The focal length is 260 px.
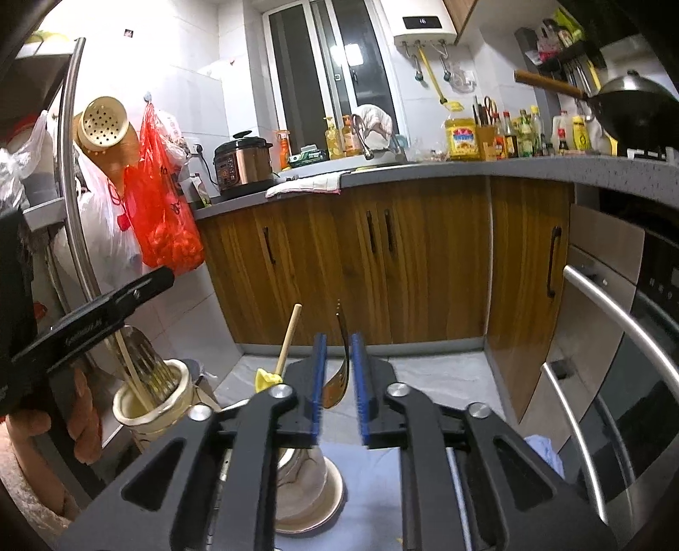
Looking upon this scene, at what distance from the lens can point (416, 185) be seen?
80.5cm

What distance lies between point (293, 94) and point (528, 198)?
152.2 cm

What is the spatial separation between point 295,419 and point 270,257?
992 millimetres

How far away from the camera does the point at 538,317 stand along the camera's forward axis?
479 millimetres

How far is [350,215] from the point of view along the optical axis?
2.937 feet

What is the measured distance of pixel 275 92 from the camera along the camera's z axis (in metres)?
1.367

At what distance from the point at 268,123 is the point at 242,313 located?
113.3cm

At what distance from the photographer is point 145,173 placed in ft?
2.001

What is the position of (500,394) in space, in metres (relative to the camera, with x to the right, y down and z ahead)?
(0.582, 0.411, 0.725)

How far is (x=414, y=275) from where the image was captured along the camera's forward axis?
3.048 ft

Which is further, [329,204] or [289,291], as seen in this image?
[289,291]

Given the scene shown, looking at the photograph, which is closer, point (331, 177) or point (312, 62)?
point (331, 177)

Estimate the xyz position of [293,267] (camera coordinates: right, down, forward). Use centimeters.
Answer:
(-16.6, -4.4, 102.1)

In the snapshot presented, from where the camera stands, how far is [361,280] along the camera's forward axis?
981 millimetres

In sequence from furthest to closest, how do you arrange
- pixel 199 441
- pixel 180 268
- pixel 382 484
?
1. pixel 180 268
2. pixel 382 484
3. pixel 199 441

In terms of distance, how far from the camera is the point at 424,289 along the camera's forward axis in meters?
0.941

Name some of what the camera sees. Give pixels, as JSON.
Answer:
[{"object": "wall", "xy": [140, 55]}]

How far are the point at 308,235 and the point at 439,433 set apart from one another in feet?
3.043
